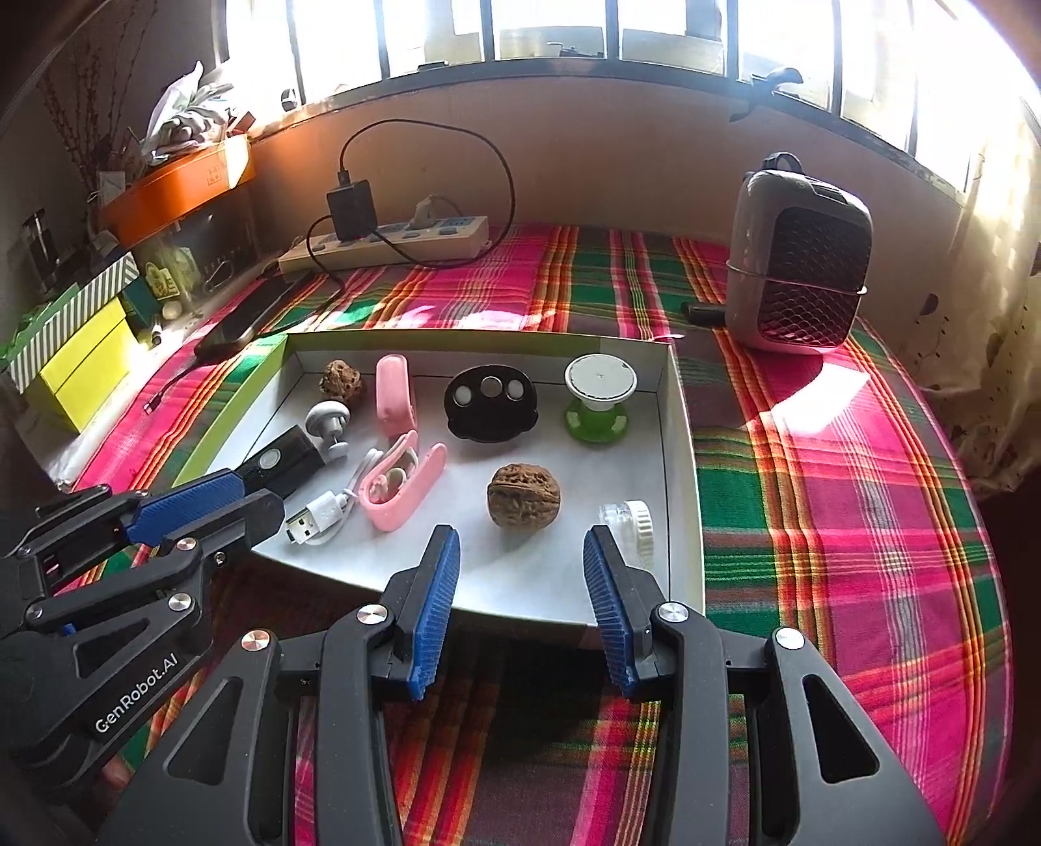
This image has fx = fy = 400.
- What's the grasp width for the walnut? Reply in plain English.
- About 3.0cm across.
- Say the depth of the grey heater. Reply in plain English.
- 19.0cm or so.
